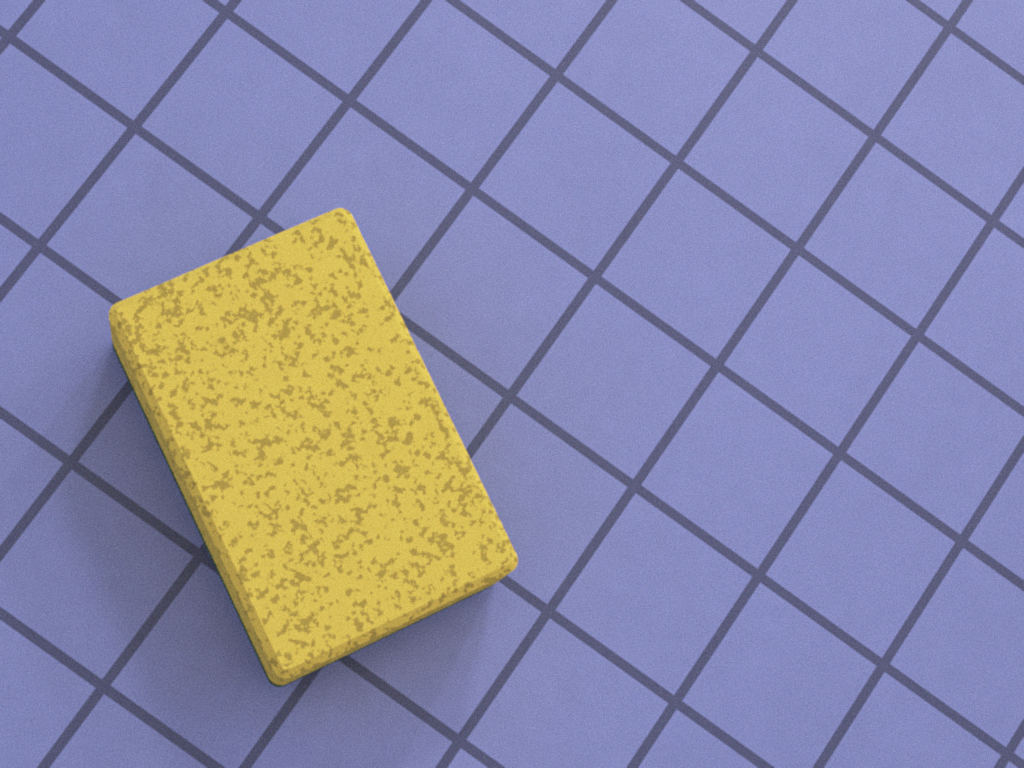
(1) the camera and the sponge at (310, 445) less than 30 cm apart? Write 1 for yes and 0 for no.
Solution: 0
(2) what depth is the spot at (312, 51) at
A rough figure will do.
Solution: 59 cm
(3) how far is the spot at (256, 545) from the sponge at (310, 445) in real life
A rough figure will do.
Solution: 3 cm
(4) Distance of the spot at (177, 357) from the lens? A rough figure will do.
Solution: 52 cm
